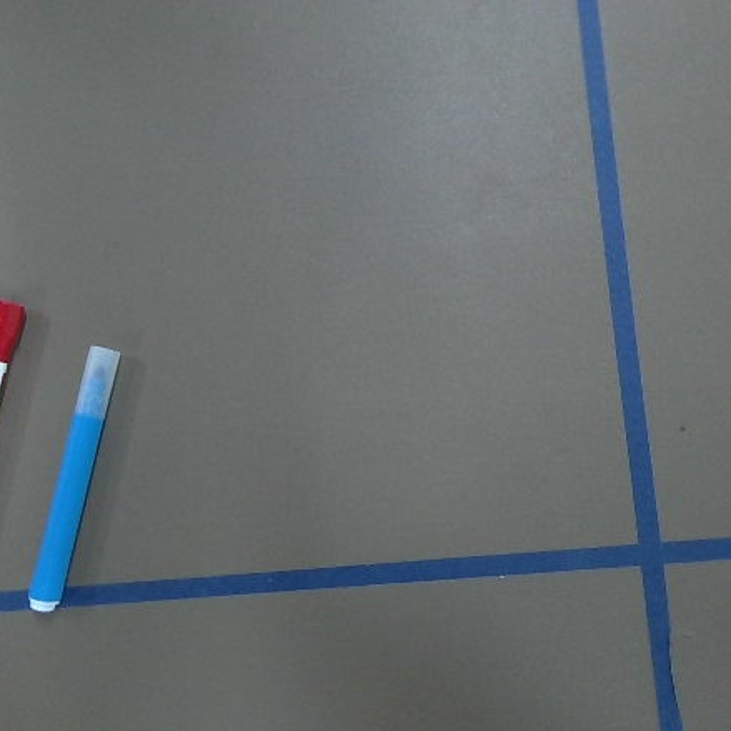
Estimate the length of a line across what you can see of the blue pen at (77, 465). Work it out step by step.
Physical span ≈ 13.3 cm
Edges: (41, 612), (107, 348)
Span in pixels = √((107 - 41)² + (612 - 348)²) = 272 px
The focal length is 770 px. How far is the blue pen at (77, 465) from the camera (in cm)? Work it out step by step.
Distance from the camera = focal length · physical span / span in pixels = 770 · 13.3 / 272 = 37.7 cm
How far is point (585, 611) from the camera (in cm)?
36.1
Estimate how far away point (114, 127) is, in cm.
40.6
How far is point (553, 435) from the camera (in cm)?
36.9
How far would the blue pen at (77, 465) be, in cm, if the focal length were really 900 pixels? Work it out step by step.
Distance from the camera = focal length · physical span / span in pixels = 900 · 13.3 / 272 = 44.0 cm
